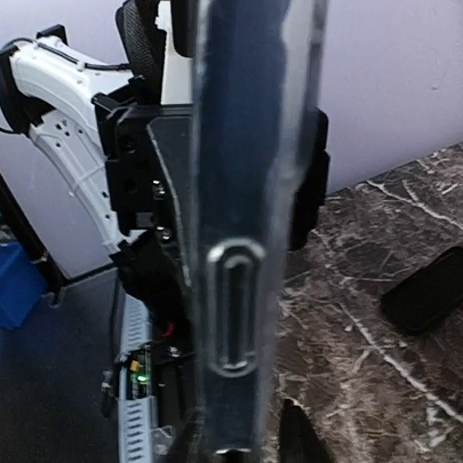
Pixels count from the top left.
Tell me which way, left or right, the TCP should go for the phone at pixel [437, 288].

Should be right.

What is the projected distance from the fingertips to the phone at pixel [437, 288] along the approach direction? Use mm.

That'd be 306 millimetres.

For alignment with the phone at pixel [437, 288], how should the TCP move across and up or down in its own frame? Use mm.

It's 237 millimetres right and 177 millimetres down.

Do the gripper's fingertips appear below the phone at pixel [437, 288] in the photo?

Yes.

